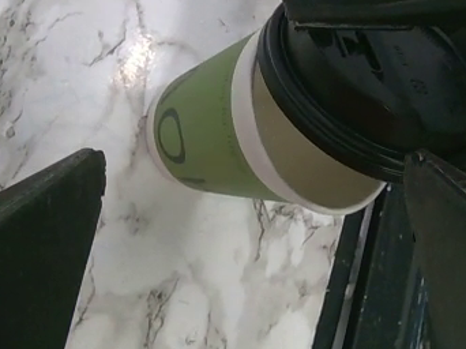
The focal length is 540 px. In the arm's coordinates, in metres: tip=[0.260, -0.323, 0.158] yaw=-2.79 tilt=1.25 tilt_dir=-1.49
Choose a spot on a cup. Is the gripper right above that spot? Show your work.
Cup: at (224, 137)
Spot straight below the gripper: (79, 200)
Offset right in the picture: about 0.023 m
Offset up in the picture: about 0.018 m
Picture right, in the arm's axes = (cos(yaw), sin(yaw)) = (cos(-2.79), sin(-2.79)) = (-0.939, -0.344)
Picture up, in the arm's axes = (-sin(yaw), cos(yaw)) = (0.344, -0.939)
Move = offset right * picture right + offset up * picture up = 0.023 * (-0.939, -0.344) + 0.018 * (0.344, -0.939) = (-0.015, -0.025) m
Goal = tip + move = (0.260, -0.323) + (-0.015, -0.025) = (0.245, -0.348) m
Distance to move = sqrt((-0.015)^2 + (-0.025)^2) = 0.029 m
Lined up (within 0.02 m)? 0.029 >= 0.02, so no
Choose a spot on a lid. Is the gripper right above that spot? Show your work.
Lid: at (375, 97)
Spot straight below the gripper: (79, 200)
Offset right in the picture: about 0.038 m
Offset up in the picture: about 0.022 m
Picture right, in the arm's axes = (cos(yaw), sin(yaw)) = (cos(-2.79), sin(-2.79)) = (-0.939, -0.344)
Picture up, in the arm's axes = (-sin(yaw), cos(yaw)) = (0.344, -0.939)
Move = offset right * picture right + offset up * picture up = 0.038 * (-0.939, -0.344) + 0.022 * (0.344, -0.939) = (-0.028, -0.034) m
Goal = tip + move = (0.260, -0.323) + (-0.028, -0.034) = (0.232, -0.357) m
Distance to move = sqrt((-0.028)^2 + (-0.034)^2) = 0.044 m
Lined up (within 0.02 m)? 0.044 >= 0.02, so no
